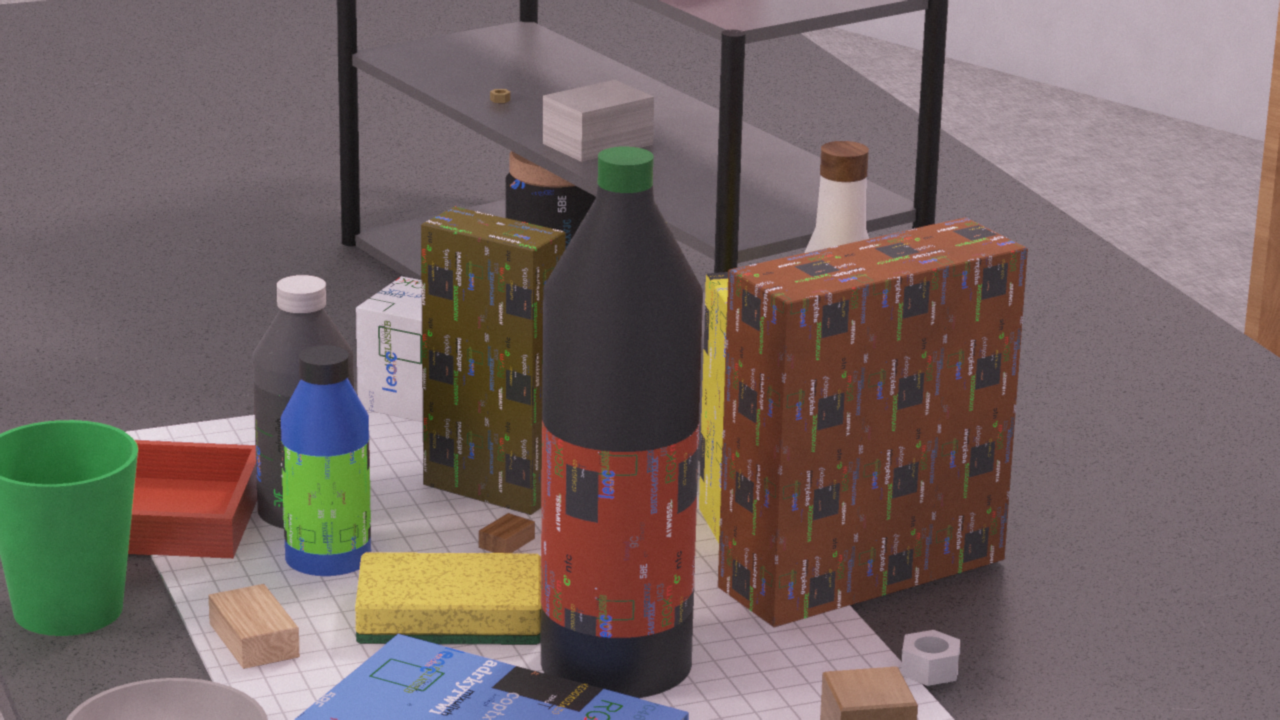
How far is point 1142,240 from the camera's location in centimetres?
458.7

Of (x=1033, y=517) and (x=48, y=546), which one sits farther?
(x=1033, y=517)

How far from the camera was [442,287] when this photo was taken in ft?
6.306

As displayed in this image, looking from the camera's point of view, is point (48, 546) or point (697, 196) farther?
point (697, 196)

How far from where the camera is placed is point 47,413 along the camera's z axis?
6.839ft

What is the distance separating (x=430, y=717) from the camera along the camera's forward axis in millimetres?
1684

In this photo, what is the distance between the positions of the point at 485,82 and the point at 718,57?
61.9cm

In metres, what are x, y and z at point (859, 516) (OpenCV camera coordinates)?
(0.131, 0.093, 1.822)

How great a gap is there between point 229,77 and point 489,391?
0.917 metres

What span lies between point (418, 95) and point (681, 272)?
0.626 m

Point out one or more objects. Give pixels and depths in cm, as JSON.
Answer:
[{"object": "block", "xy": [507, 534], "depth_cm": 189.7}, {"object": "sponge", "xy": [449, 598], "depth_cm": 178.8}]

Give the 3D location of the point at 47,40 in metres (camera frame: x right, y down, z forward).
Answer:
(-0.552, -0.298, 2.852)

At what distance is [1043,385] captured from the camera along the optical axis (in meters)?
2.162

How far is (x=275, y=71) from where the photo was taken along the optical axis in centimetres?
278.0

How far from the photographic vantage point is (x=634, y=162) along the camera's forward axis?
164.2 cm

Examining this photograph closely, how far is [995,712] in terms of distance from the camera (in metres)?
1.736

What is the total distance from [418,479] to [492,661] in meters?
0.274

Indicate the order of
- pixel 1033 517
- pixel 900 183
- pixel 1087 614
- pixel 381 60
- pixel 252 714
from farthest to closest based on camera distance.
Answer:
pixel 900 183
pixel 381 60
pixel 1033 517
pixel 1087 614
pixel 252 714
